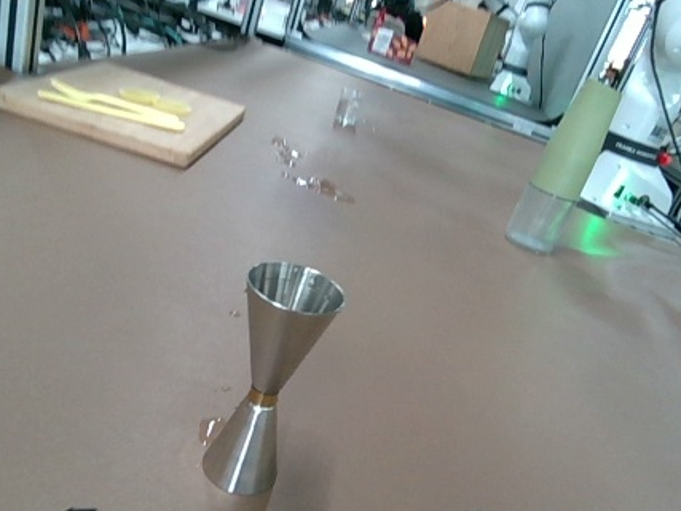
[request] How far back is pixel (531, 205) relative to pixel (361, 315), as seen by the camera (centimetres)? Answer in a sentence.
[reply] The additional distance from the camera to pixel (531, 205), beyond pixel (361, 315), is 32.9 cm.
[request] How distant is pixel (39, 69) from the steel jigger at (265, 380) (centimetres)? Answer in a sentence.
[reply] From the steel jigger at (265, 380) to pixel (39, 69) it is 77.4 cm.
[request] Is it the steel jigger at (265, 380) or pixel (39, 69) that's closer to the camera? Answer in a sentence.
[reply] In the comparison between the steel jigger at (265, 380) and pixel (39, 69), the closer to the camera is the steel jigger at (265, 380).
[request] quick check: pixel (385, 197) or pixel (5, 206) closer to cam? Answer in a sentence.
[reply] Measured from the camera, the closer of pixel (385, 197) and pixel (5, 206) is pixel (5, 206).
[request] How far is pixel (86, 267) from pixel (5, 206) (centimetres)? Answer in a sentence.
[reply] The real-world distance between pixel (86, 267) and pixel (5, 206) is approximately 10.8 cm.
